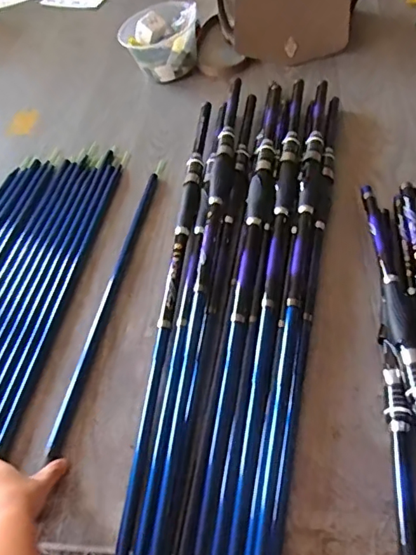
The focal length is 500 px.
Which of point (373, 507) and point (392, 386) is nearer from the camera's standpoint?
point (373, 507)

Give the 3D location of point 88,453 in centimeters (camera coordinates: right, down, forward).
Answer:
(-13.6, 20.0, 55.9)

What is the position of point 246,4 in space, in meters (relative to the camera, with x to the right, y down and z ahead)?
(0.077, -0.554, 1.045)

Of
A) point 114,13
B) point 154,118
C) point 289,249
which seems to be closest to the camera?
point 289,249

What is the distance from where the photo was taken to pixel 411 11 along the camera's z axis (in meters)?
1.17

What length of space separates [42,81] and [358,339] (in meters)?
0.88

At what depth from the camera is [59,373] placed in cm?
63.4

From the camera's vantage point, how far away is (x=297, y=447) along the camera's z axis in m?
0.55

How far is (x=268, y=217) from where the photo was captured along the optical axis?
2.451ft

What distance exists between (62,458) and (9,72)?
3.026 ft

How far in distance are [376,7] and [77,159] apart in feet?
2.81

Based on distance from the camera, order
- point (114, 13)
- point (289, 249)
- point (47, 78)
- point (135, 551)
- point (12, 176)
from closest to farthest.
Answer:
1. point (135, 551)
2. point (289, 249)
3. point (12, 176)
4. point (47, 78)
5. point (114, 13)

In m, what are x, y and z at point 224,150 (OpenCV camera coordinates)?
(0.027, -0.205, 0.822)

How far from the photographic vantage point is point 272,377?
0.59 metres

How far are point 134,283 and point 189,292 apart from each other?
10.1 centimetres

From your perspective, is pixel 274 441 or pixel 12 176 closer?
pixel 274 441

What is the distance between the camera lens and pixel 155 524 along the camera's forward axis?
19.85 inches

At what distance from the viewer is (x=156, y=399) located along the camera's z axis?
0.59m

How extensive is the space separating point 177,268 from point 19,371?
0.810 feet

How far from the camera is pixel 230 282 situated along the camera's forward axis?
0.68 metres

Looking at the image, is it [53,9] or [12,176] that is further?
[53,9]

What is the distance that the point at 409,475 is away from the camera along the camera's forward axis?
50.9cm

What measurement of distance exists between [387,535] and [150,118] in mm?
815
